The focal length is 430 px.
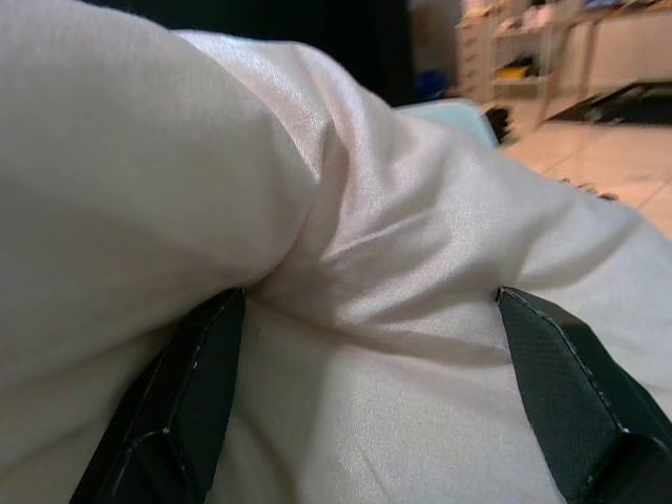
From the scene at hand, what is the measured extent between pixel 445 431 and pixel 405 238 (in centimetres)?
4.5

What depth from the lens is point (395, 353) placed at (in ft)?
0.353

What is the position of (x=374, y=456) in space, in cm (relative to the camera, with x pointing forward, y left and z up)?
(9.1, -0.8, -4.5)

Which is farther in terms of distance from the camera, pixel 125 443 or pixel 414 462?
pixel 414 462

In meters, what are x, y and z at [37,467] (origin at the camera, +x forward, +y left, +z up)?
(0.071, 0.050, -0.037)

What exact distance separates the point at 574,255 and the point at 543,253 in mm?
13

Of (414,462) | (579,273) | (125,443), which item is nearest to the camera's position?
(125,443)

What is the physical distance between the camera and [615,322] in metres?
0.114

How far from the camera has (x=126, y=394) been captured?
0.076 metres

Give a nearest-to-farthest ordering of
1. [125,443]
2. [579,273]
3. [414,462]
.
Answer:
[125,443]
[414,462]
[579,273]

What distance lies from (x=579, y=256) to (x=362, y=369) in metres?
0.082

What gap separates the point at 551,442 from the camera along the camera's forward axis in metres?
0.083

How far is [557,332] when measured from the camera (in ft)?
0.277

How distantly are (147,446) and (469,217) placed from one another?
0.330 feet

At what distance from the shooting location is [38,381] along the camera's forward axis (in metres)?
0.070

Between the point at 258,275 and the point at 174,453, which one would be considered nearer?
the point at 174,453

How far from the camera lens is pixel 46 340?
0.236 ft

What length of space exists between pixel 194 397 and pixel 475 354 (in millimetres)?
68

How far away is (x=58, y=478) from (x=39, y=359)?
0.021 m

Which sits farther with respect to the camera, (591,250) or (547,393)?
(591,250)

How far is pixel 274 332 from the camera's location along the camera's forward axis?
108mm

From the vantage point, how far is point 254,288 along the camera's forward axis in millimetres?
106

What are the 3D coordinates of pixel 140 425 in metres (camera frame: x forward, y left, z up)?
(0.067, 0.031, -0.028)
